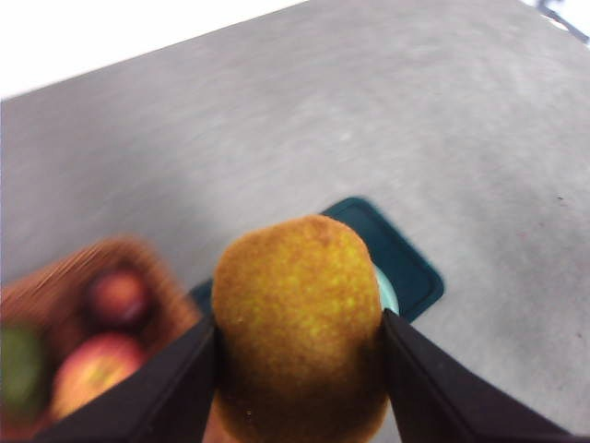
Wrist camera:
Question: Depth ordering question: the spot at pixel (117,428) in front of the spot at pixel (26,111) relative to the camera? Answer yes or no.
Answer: Yes.

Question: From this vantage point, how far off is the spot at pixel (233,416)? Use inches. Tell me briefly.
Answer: Roughly 4 inches from the viewpoint.

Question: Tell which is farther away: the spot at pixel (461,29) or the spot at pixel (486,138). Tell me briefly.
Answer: The spot at pixel (461,29) is further.

